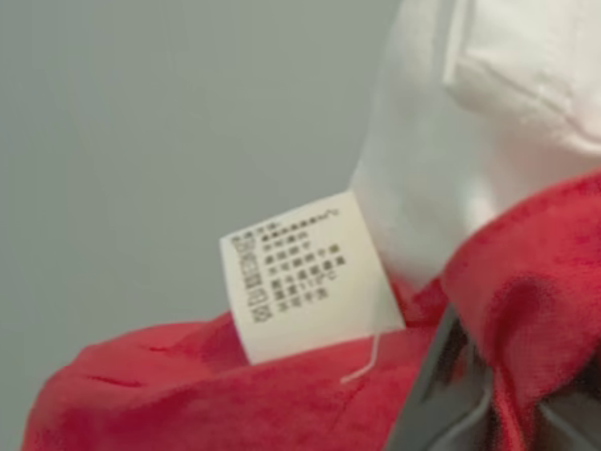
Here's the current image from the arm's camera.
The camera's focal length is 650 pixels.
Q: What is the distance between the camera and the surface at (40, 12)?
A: 49.8 centimeters
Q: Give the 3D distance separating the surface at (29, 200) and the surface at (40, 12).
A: 13.7 centimeters
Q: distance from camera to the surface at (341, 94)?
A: 57.1 centimeters
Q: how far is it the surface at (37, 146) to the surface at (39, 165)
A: 1.4 centimeters
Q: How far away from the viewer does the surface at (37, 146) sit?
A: 53.7 centimeters
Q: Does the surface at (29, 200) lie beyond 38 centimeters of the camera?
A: yes
